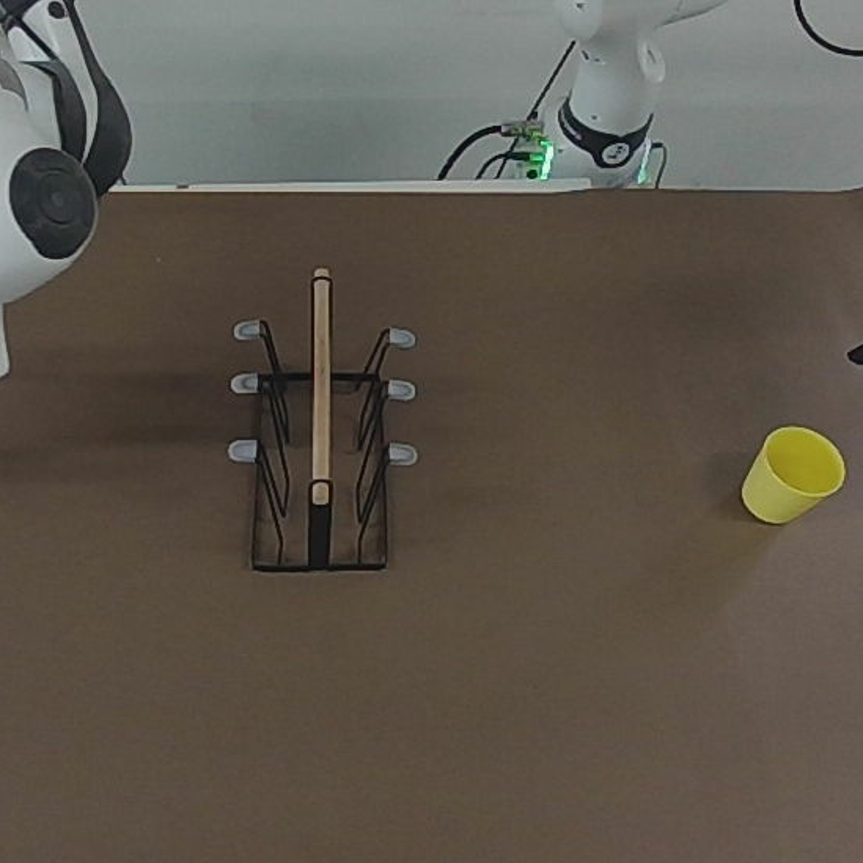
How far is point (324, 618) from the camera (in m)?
0.92
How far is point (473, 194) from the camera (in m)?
1.25
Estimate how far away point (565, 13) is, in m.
1.14
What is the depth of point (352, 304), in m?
1.14
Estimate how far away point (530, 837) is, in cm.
80.4
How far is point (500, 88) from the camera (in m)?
1.91
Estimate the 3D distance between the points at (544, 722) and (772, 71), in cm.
153.7
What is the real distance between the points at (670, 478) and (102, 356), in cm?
62.8
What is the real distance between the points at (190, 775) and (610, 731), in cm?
37.2
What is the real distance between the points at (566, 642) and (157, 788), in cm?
39.2
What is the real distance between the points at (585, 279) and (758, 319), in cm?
20.3
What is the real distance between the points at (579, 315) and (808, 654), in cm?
43.4
